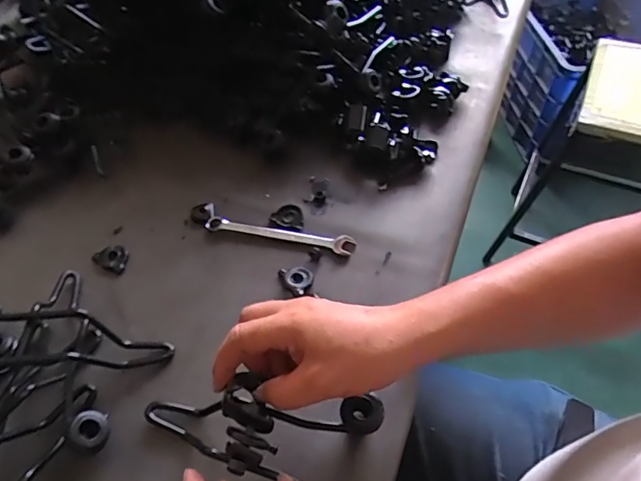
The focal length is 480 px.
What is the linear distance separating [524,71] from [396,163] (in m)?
1.211

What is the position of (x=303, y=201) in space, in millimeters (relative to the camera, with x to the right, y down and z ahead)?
(-20, -45, 560)

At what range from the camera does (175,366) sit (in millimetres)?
449

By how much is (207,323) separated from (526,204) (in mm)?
1024

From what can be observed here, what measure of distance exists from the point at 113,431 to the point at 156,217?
0.795ft

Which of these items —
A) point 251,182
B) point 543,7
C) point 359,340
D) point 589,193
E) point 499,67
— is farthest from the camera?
point 543,7

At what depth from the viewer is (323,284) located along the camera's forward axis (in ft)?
1.614

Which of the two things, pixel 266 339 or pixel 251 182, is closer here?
pixel 266 339

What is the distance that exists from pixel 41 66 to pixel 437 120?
53.9 centimetres

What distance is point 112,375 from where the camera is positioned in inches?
17.54

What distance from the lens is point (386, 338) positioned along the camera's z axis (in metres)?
0.327

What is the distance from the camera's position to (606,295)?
365 mm

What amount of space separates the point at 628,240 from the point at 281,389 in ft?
0.911

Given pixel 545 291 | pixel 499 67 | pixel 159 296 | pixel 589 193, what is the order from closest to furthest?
pixel 545 291 → pixel 159 296 → pixel 499 67 → pixel 589 193

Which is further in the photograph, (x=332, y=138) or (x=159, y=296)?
(x=332, y=138)

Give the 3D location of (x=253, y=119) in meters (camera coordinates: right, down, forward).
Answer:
(-0.084, -0.152, 0.606)

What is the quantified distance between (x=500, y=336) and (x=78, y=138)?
0.531 meters

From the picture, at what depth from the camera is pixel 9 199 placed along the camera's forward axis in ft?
1.908

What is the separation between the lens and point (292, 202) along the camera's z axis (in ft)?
1.832

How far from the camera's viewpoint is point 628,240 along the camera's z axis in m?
0.360

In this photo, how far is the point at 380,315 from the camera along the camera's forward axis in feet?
1.126

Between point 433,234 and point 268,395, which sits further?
point 433,234

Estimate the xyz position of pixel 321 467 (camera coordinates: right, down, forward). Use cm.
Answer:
(0.1, 20.2, 42.7)
